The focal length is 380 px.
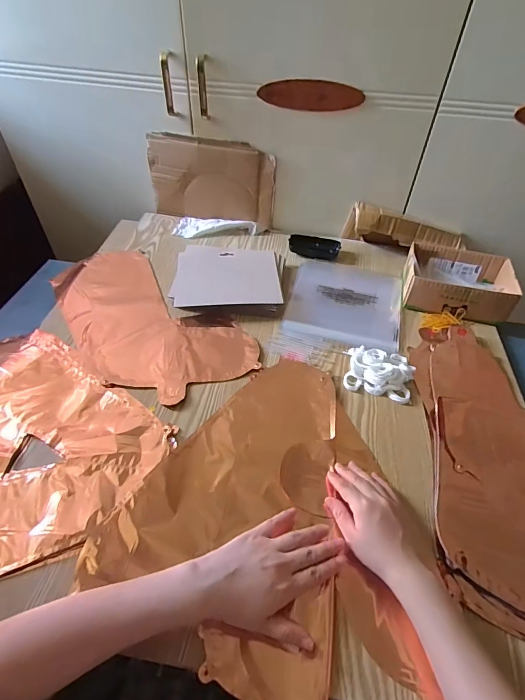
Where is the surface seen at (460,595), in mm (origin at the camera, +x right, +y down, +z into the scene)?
(212, 262, 404)

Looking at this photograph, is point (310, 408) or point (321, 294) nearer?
point (310, 408)

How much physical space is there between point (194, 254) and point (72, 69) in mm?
741

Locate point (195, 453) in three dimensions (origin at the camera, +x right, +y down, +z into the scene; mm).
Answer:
(-90, 138, 506)

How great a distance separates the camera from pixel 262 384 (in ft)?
1.926

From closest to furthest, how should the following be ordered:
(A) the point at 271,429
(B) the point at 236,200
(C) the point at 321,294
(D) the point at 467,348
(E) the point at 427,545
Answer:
(E) the point at 427,545
(A) the point at 271,429
(D) the point at 467,348
(C) the point at 321,294
(B) the point at 236,200

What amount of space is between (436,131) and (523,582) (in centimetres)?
74.3

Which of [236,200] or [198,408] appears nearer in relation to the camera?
[198,408]

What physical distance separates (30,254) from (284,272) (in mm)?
742

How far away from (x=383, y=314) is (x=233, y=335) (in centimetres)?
28.4

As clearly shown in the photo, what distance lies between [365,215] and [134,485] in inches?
27.13

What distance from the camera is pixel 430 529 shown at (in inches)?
17.74

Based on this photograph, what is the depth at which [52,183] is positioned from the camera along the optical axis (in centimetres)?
110.5

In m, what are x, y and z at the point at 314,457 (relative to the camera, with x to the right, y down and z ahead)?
(0.069, 0.143, 0.503)

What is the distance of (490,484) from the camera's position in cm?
48.4

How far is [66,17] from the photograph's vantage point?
38.81 inches

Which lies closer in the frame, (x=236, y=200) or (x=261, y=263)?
(x=261, y=263)

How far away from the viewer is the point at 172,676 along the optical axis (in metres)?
0.457

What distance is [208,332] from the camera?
0.663 metres

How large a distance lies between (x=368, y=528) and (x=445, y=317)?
1.459ft

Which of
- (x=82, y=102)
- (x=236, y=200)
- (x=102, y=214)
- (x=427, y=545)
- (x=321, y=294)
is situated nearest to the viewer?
(x=427, y=545)

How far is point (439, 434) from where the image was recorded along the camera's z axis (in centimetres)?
53.9

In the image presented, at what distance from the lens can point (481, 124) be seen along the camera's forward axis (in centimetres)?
70.8
